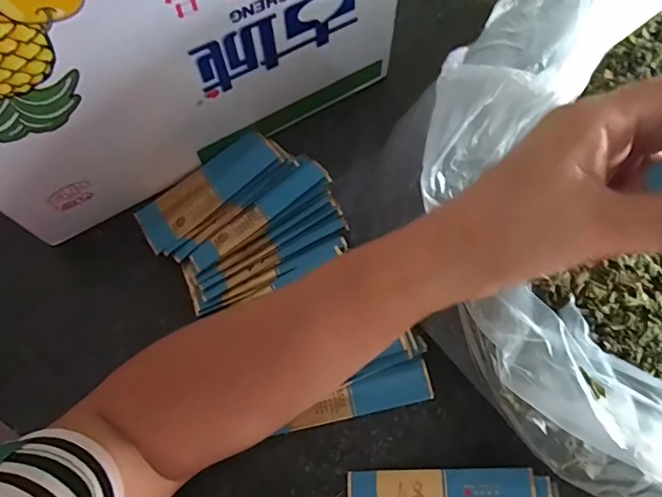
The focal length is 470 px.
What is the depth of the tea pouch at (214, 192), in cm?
39.9
